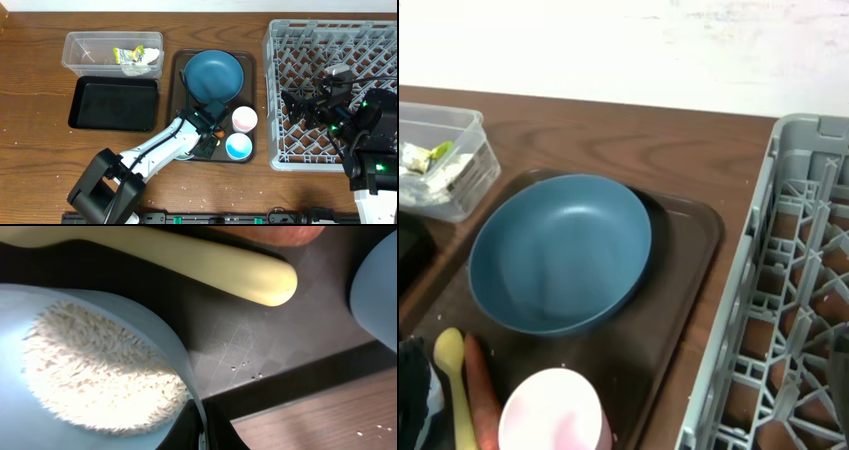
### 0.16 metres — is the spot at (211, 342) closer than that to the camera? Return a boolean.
true

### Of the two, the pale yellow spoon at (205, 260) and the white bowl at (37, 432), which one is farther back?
the white bowl

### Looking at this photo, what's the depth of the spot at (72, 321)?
0.104 metres

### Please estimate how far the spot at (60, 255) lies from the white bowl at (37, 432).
0.103 metres

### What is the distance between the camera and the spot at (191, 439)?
0.061 metres

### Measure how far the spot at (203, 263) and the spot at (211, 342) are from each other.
0.045 metres

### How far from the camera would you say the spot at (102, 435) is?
0.133 metres

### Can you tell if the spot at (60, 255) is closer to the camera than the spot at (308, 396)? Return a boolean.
true

